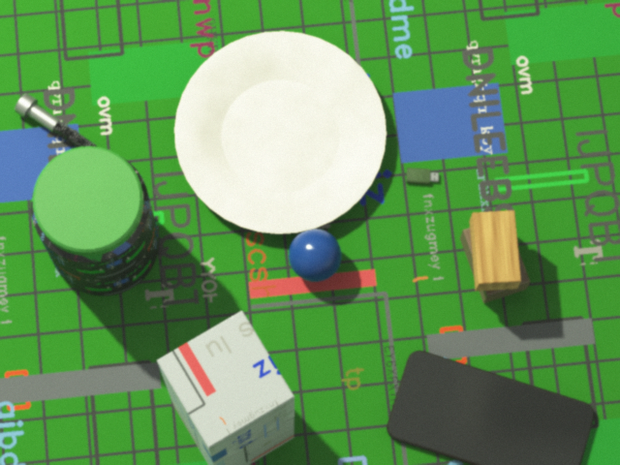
The segment joining the jar @ <96, 220> and the block @ <495, 250> has a length of 0.32 m.
The image puts the plug @ <420, 175> at a depth of 1.58 m.
The spot at pixel <156, 140> has a depth from the camera of 1.60 m.
Relative to the camera, the jar @ <96, 220> sits at a depth of 1.43 m.
The phone @ <485, 416> and the plug @ <420, 175> are 0.21 m apart.
The spot at pixel <158, 397> lies at a distance from the spot at pixel <327, 281> of about 0.17 m.
Seen from the camera, the block @ <495, 250> lies at a depth of 1.51 m.
Looking through the camera, the phone @ <485, 416> is about 1.53 m away.
